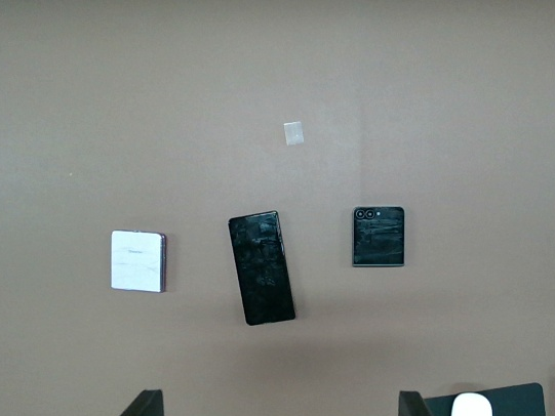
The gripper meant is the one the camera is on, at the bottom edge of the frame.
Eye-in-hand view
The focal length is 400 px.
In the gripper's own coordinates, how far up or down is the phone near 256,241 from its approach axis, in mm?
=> Up by 40 mm.
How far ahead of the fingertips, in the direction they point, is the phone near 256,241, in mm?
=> 402 mm.
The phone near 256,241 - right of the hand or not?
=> No.
